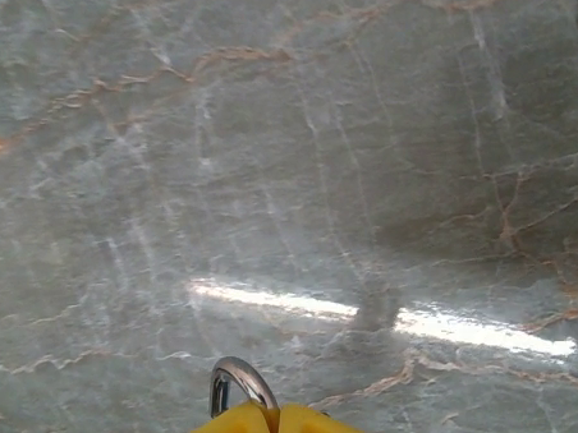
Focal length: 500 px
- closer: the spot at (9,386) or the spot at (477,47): spot at (477,47)
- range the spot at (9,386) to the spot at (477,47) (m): 0.219
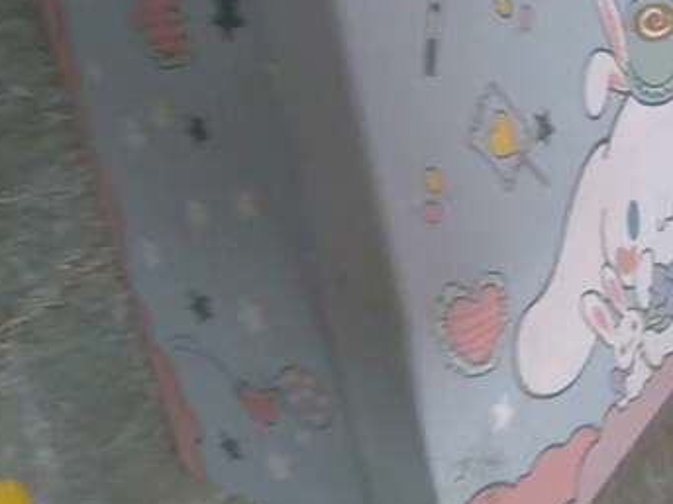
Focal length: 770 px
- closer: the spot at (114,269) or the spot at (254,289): spot at (254,289)
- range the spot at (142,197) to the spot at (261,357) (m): 0.036
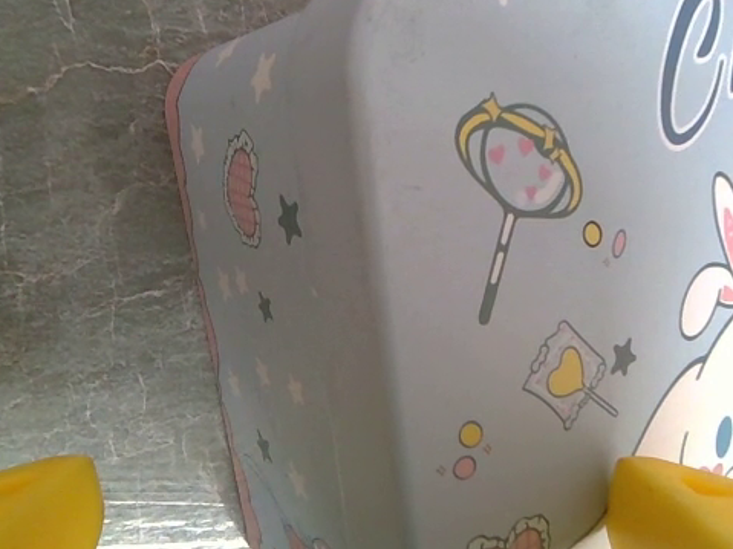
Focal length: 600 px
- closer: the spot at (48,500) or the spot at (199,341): spot at (48,500)
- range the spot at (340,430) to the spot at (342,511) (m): 0.015
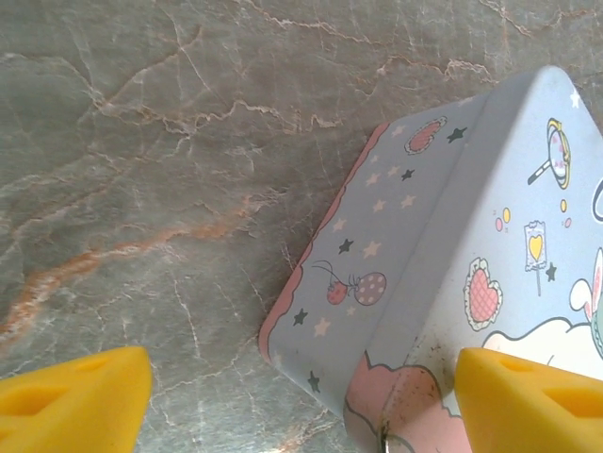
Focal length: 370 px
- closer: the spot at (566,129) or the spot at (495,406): spot at (495,406)
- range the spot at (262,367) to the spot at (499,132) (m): 0.119
